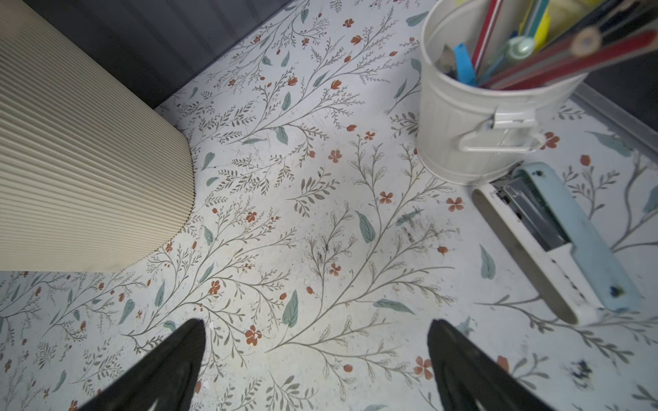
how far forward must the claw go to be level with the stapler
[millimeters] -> 83
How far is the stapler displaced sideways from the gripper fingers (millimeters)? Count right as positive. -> 166
